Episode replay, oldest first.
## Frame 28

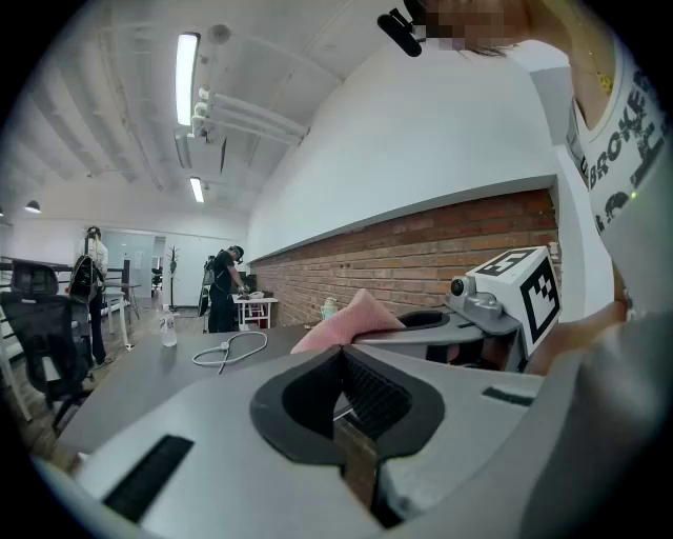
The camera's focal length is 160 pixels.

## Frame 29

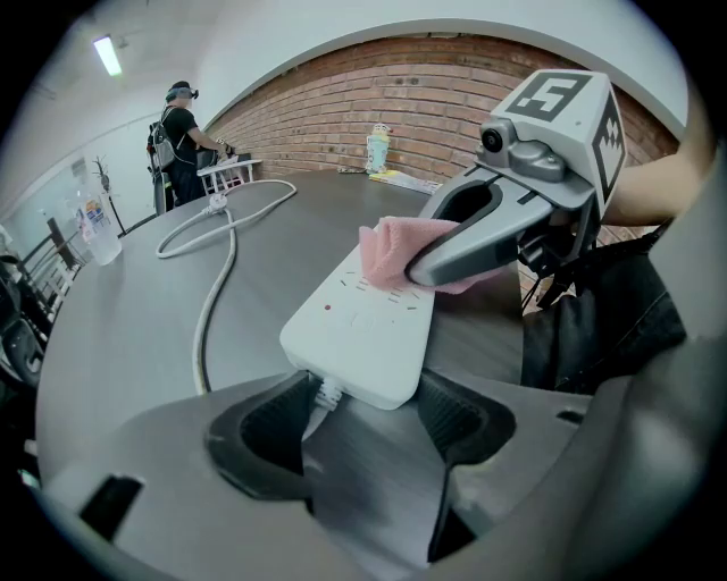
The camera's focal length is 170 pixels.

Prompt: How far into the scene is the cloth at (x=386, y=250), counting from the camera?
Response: Roughly 10.6 centimeters from the viewpoint.

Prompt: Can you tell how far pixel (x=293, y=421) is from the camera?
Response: About 6.6 centimeters.

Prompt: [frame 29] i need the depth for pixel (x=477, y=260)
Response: It's 9.6 centimeters away.

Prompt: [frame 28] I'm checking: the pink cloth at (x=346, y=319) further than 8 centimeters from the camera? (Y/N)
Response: Y

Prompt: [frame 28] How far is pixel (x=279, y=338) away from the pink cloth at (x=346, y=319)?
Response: Just about 90.0 centimeters.

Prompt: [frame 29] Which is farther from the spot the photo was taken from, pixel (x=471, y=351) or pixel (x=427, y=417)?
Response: Pixel (x=471, y=351) is farther.

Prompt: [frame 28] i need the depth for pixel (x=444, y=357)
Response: It's 9.1 centimeters away.

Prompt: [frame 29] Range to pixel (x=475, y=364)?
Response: Looks like 11.8 centimeters.

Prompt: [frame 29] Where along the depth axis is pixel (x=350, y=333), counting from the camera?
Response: 9.9 centimeters.

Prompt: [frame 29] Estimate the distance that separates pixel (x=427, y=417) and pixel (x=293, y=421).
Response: Around 6.6 centimeters.

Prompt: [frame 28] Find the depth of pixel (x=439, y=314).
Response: Approximately 14.0 centimeters.

